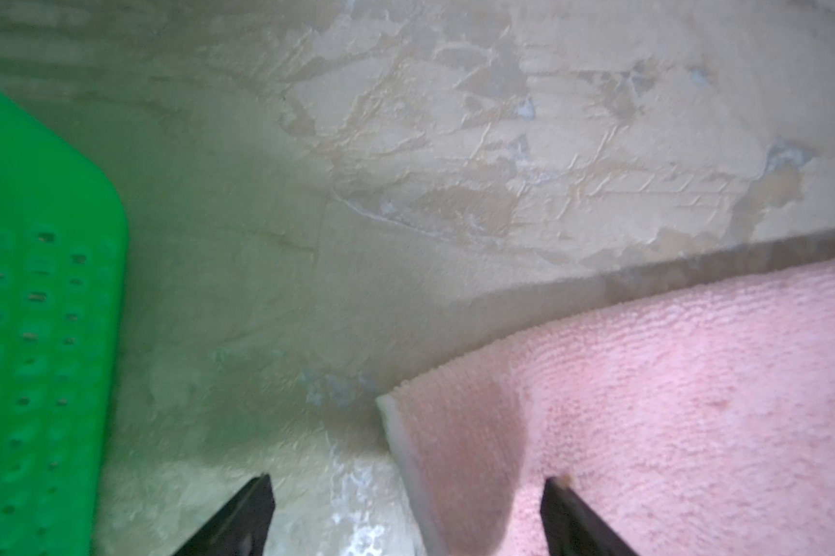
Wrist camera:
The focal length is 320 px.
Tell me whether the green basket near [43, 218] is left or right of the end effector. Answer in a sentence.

Measured against the claw, the green basket near [43, 218] lies left.

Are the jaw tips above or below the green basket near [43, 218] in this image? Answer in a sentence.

The jaw tips appear below the green basket near [43, 218] in the image.

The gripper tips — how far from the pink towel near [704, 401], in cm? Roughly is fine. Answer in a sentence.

Distance from the claw tips to the pink towel near [704, 401] is estimated at 11cm.

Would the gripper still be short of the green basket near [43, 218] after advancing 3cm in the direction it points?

no

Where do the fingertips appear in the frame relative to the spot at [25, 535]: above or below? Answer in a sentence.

The fingertips appear above the spot at [25, 535] in the frame.

